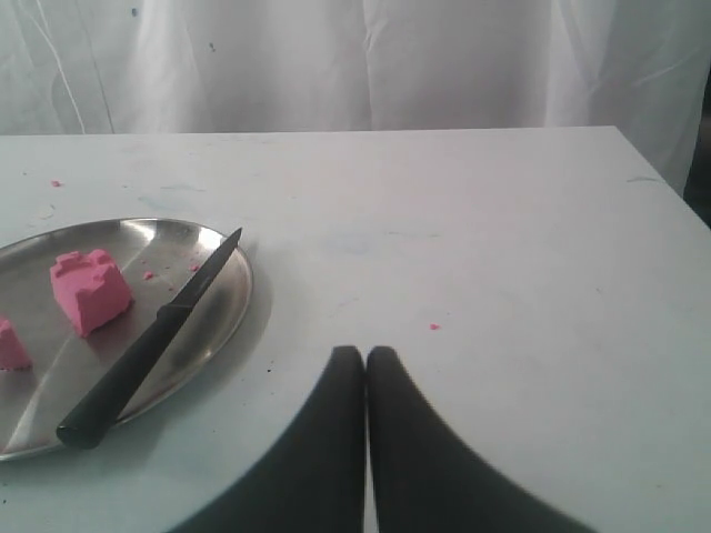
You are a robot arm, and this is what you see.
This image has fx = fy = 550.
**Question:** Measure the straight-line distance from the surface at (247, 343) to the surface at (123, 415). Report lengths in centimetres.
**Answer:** 9.2

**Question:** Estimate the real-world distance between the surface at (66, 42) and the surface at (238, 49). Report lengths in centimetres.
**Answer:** 25.2

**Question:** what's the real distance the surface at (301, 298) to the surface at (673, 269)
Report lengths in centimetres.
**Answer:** 29.6

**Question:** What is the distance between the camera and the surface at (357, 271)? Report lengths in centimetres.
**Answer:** 45.8

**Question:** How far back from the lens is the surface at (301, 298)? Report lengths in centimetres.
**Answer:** 43.1

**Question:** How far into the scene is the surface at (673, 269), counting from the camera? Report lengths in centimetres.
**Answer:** 43.8

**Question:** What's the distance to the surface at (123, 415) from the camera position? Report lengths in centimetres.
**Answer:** 32.6

